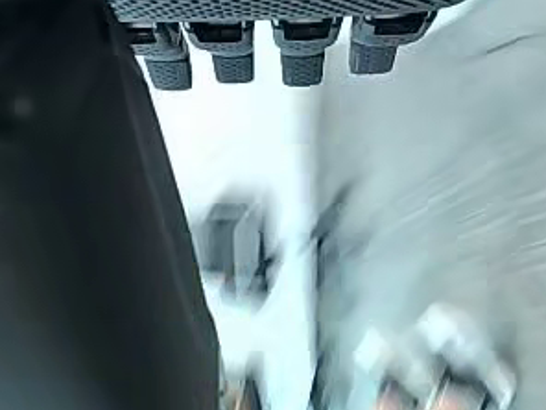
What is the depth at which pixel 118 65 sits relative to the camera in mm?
61

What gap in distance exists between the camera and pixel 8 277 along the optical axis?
54 mm

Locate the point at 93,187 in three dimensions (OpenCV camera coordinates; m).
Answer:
(-0.019, -0.002, 0.057)

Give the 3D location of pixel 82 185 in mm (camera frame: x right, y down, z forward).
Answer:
(-19, -2, 56)

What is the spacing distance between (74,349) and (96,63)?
0.030m

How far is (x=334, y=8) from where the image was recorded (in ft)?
0.284

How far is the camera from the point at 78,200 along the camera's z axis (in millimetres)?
56

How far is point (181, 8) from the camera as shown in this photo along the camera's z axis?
0.085m

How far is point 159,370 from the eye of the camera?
0.068 metres

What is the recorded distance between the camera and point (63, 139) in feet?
0.176

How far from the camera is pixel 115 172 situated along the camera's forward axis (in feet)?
0.198

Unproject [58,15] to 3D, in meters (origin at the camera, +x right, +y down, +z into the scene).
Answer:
(-0.021, -0.019, 0.055)

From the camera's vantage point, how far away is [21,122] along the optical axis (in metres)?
0.050
